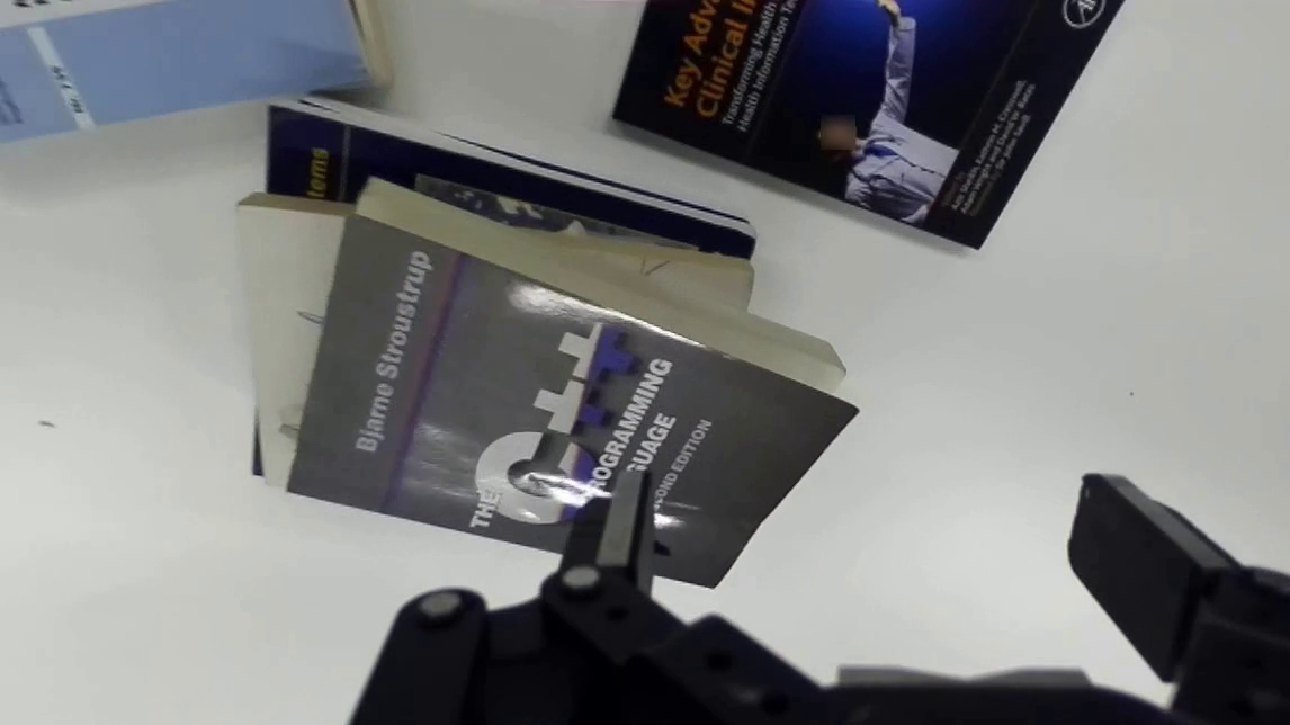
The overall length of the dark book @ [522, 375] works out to 23.1 centimeters.
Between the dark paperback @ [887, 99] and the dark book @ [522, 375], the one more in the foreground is the dark book.
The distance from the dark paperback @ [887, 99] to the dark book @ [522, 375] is 23.9 centimeters.
